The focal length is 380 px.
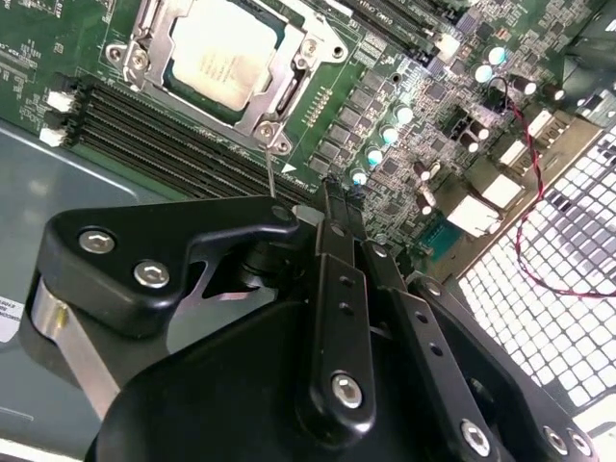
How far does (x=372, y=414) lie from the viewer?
0.06 metres

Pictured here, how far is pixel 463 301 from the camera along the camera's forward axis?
20.1 cm

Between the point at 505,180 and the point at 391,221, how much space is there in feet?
0.22

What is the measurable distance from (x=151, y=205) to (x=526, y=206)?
0.18 metres

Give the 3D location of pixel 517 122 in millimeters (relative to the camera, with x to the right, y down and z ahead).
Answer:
(110, -56, 198)

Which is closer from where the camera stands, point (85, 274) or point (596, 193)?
point (85, 274)

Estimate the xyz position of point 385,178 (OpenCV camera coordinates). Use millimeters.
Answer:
(45, -29, 220)

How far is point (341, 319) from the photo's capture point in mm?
78

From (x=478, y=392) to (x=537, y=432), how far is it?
0.02 meters

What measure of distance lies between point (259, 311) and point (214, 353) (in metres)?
0.02

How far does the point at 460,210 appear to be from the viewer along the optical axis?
0.648 feet

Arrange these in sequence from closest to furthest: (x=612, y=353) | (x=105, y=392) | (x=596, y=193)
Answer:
(x=105, y=392), (x=612, y=353), (x=596, y=193)

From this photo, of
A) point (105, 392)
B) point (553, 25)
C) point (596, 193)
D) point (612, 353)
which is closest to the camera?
point (105, 392)

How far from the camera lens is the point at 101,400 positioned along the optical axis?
0.07m

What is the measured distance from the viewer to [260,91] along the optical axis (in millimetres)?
189

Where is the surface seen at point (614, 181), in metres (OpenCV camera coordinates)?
(0.126, -0.019, 0.154)

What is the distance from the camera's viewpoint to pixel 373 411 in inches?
2.44

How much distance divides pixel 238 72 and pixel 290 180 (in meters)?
0.07

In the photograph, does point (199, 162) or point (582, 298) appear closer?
point (582, 298)

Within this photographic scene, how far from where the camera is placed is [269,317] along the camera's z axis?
80mm

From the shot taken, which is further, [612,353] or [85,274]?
[612,353]

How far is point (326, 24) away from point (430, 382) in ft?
0.54

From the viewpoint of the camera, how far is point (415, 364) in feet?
0.25
